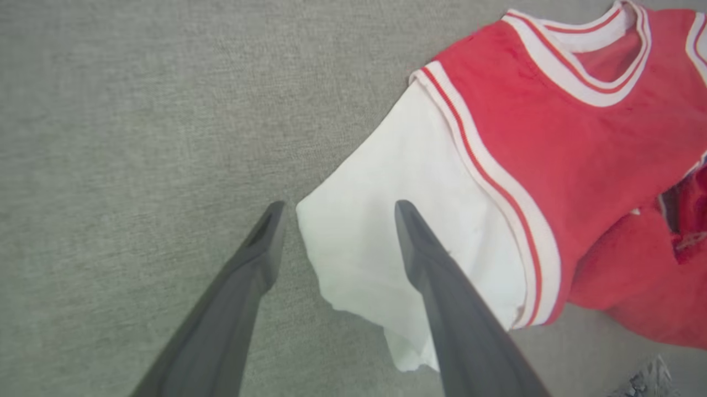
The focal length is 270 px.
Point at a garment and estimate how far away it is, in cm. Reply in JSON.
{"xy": [568, 112], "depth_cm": 17.1}
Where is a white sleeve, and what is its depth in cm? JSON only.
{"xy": [406, 166], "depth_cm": 14.1}
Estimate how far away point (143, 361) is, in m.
0.106
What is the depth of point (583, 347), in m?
0.172
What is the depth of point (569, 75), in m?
0.169
